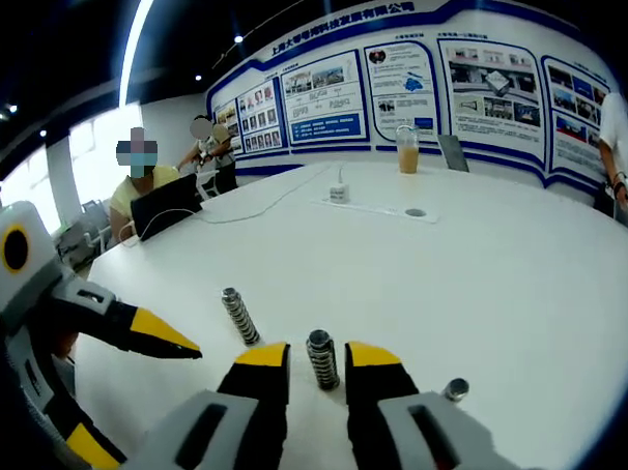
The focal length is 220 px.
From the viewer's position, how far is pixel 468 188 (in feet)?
1.673

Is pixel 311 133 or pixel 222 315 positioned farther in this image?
pixel 311 133

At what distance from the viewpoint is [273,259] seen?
30.0 centimetres

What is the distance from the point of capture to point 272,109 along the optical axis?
2.727 meters

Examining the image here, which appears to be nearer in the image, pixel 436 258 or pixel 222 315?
pixel 222 315

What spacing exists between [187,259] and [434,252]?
391 mm

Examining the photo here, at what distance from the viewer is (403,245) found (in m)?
0.286

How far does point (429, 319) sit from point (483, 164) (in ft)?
6.574

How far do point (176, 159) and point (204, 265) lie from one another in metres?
4.646

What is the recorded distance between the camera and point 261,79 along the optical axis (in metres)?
2.571

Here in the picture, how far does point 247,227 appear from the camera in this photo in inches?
16.85

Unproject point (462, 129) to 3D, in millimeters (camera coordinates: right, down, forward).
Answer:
(1291, -937, 1418)

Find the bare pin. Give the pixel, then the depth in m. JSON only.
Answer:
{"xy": [456, 388], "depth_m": 0.062}

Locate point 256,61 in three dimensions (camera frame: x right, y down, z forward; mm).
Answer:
(-891, -2656, 2461)

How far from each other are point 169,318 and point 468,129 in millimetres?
2170

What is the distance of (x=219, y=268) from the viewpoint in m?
0.295

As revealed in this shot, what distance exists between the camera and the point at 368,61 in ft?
5.339

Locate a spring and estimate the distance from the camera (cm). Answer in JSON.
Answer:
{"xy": [323, 366], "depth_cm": 11.1}

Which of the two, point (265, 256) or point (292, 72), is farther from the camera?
point (292, 72)
